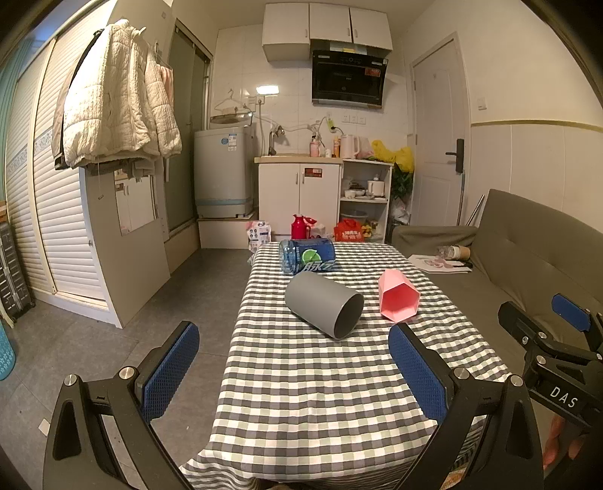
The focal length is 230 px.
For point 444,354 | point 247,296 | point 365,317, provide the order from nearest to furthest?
1. point 444,354
2. point 365,317
3. point 247,296

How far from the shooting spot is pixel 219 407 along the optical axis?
0.20 meters

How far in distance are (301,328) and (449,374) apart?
0.27m

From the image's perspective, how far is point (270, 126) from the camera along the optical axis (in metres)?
2.06

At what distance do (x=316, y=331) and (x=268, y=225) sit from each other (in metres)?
1.68

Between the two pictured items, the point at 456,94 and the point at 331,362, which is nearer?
the point at 331,362

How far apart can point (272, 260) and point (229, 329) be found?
672 millimetres

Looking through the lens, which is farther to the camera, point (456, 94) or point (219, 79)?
point (219, 79)

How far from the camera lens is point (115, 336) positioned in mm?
882

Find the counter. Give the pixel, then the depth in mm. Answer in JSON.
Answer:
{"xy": [302, 396], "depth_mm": 218}

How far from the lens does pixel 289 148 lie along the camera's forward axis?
2.15 m

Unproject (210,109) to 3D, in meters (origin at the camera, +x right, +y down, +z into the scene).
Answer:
(-0.870, -1.571, 1.979)

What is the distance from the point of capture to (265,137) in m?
2.10

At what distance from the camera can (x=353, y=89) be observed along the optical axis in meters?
1.77

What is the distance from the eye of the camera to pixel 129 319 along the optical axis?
101.1 cm

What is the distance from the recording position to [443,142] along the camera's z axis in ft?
4.66

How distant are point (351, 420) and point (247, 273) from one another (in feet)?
4.84

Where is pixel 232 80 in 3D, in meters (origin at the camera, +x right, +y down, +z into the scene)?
(-0.637, -1.871, 1.859)
